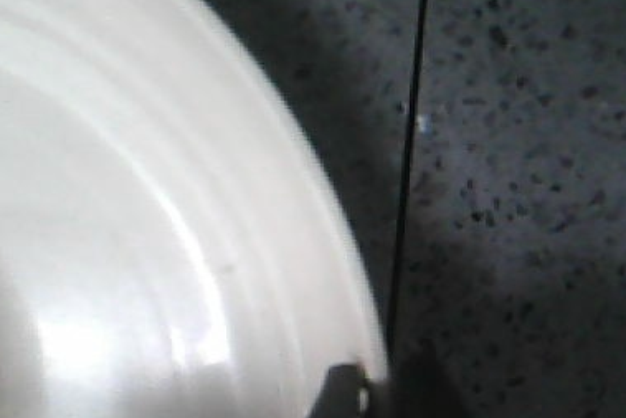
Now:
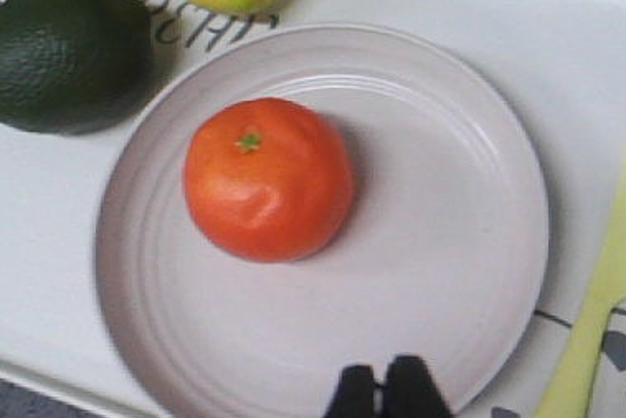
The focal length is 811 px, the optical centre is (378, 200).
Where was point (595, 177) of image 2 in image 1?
out of view
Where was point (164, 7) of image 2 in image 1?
out of view
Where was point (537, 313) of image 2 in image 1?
out of view
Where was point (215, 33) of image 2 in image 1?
out of view
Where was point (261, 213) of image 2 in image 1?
out of view
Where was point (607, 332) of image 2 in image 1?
out of view
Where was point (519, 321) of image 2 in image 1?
out of view
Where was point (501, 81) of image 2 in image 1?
out of view
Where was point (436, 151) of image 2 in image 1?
out of view
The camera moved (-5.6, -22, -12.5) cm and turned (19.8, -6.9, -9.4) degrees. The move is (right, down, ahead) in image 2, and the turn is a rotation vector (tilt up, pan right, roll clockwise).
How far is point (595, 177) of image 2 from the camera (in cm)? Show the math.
Match in image 1: out of view, so can't triangulate
Depth ≈ 35.9 cm
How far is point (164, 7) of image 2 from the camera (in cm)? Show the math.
Match in image 1: out of view, so can't triangulate
Depth ≈ 42.5 cm
